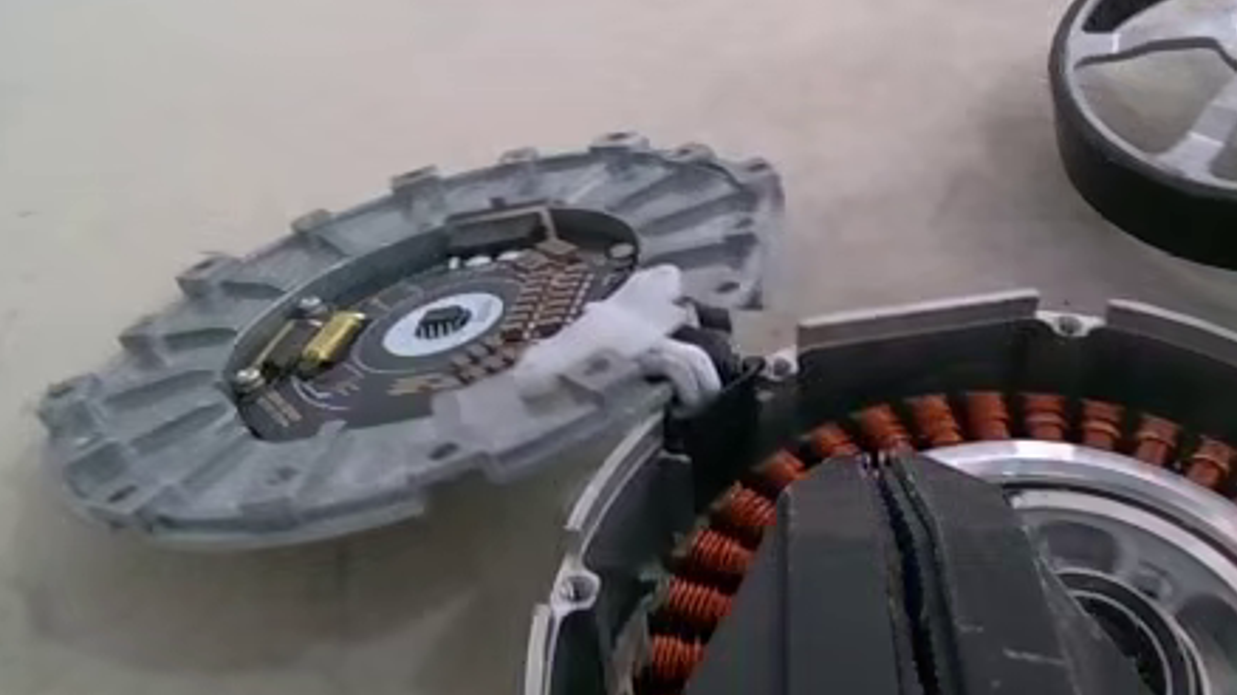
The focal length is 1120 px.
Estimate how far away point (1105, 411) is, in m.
0.133
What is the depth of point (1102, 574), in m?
0.115
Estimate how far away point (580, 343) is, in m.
0.132
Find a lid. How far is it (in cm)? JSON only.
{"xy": [478, 320], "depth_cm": 15.3}
